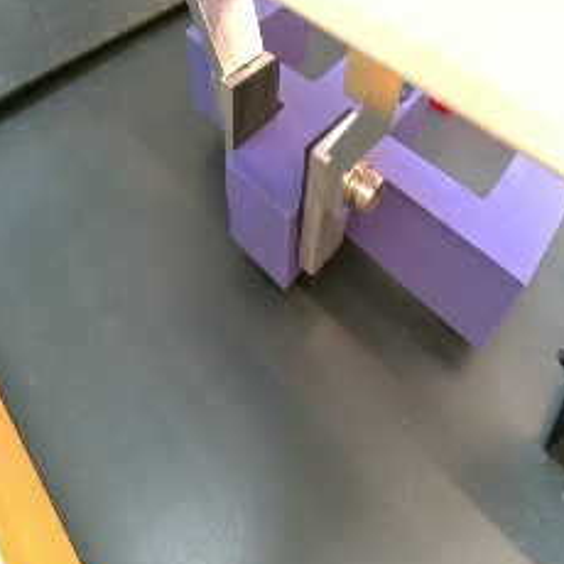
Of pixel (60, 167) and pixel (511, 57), pixel (60, 167) is lower.
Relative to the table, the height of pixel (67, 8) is 0.9 inches.
